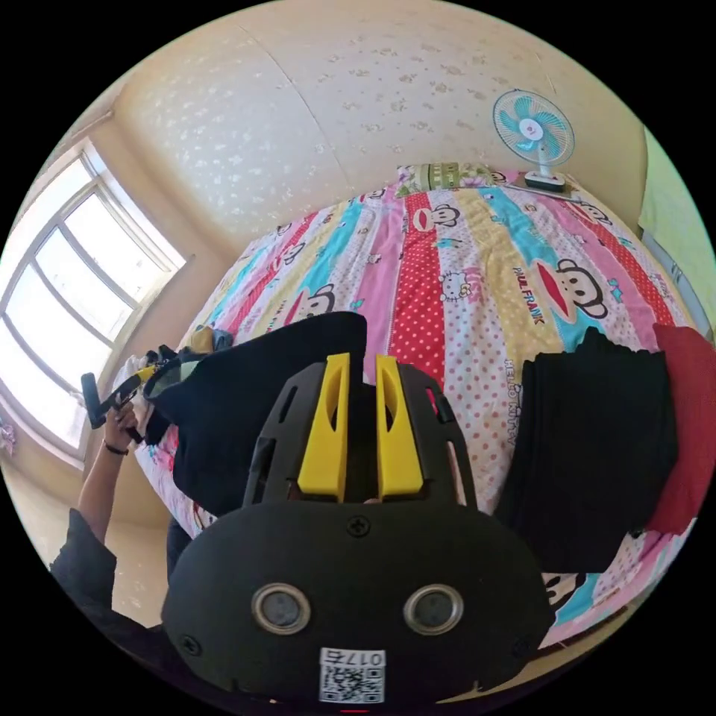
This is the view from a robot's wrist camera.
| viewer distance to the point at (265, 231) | 130.5 centimetres |
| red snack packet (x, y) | no red snack packet in view |
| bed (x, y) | (447, 262) |
